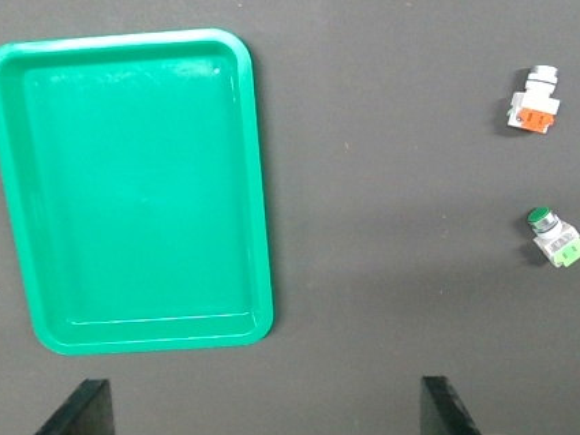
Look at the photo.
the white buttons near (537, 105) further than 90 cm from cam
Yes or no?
no
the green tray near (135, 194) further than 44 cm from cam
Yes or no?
yes
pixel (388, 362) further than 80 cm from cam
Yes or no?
no
